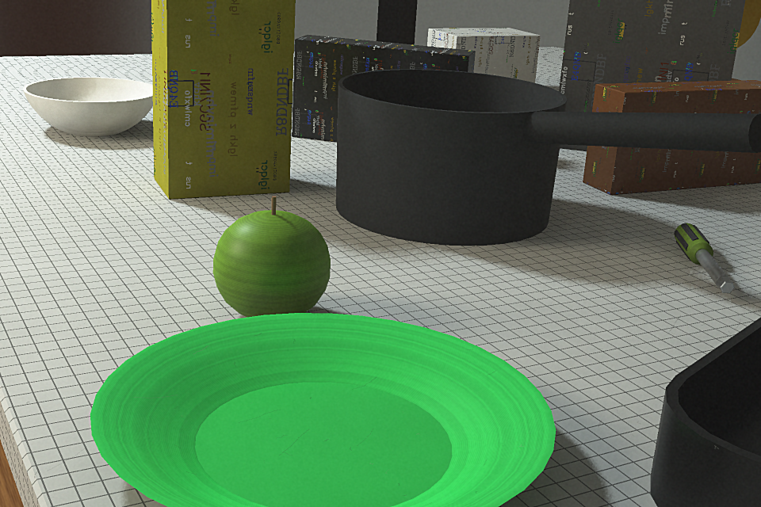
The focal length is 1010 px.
[request] distance camera the plate at (321,417)
I need it in cm. Reply in plain English.
[reply] The camera is 45.6 centimetres from the plate at (321,417).
[request] Can you tell me whether the screwdriver at (701,254) or the box at (671,164) is closer to the camera? Reply in plain English.
[reply] Looks like the screwdriver.
[request] Distance from camera to the pot at (483,154): does it exceed 160 centimetres?
[reply] no
[request] the depth at point (510,384) in cm? Reply in plain English.
[reply] Estimated at 46.3 centimetres.
[request] How much is the distance from the screwdriver at (701,254) to the plate at (321,417) in cm? Reply in plain English.
[reply] That's roughly 34.0 centimetres.
